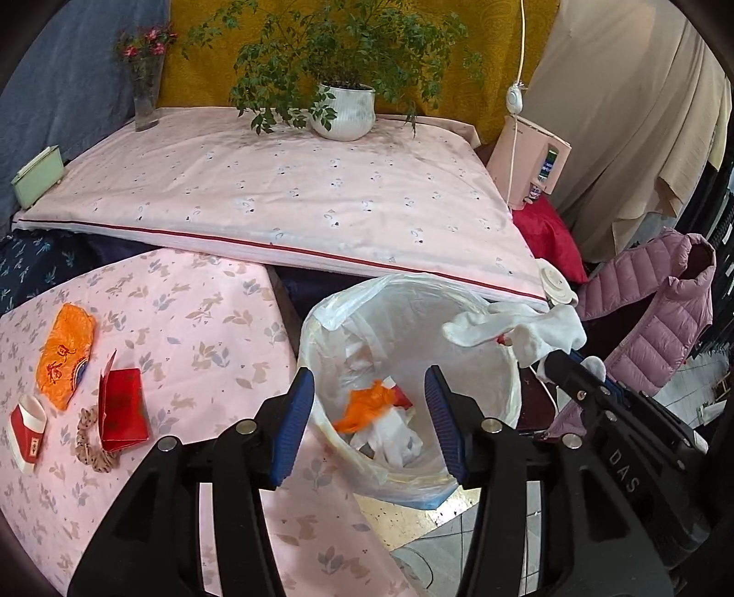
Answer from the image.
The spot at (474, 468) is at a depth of 64 mm.
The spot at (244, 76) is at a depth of 448 mm.
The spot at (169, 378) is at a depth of 235 mm.
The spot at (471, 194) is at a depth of 547 mm.
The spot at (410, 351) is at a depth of 453 mm.
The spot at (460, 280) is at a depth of 362 mm.
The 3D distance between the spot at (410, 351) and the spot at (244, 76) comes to 686 mm.
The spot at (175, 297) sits 300 mm from the camera.
